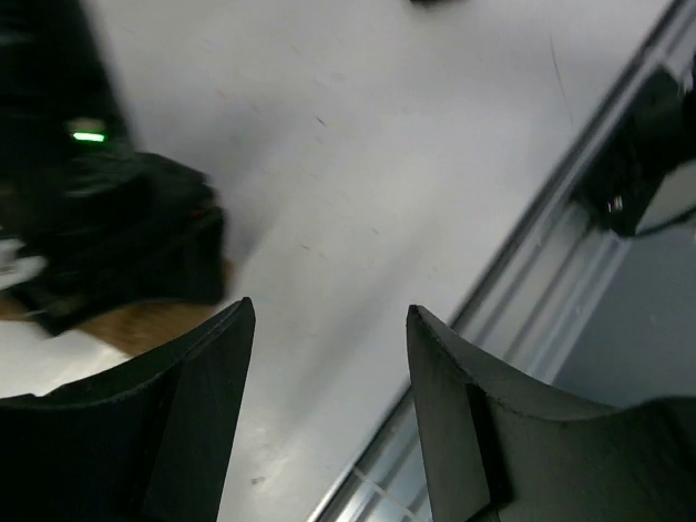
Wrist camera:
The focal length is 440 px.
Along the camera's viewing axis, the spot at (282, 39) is 36.1 cm out.
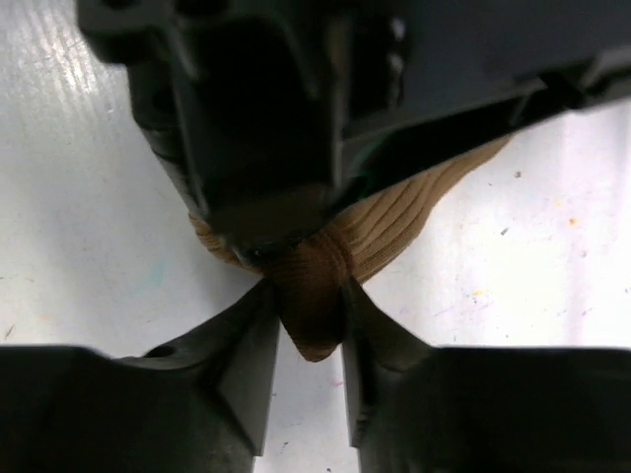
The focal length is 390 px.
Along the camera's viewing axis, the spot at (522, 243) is 18.1 cm out.
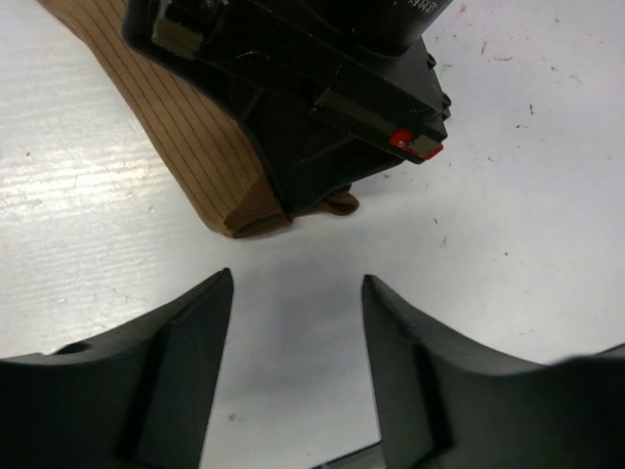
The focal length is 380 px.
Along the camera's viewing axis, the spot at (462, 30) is 23.6 cm out.
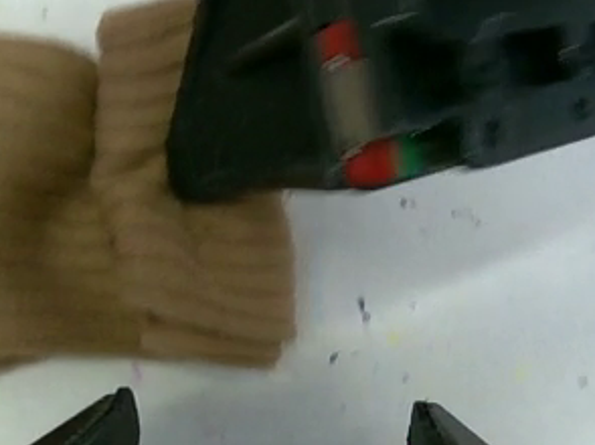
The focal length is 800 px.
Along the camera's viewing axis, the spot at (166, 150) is 17.5 cm out.
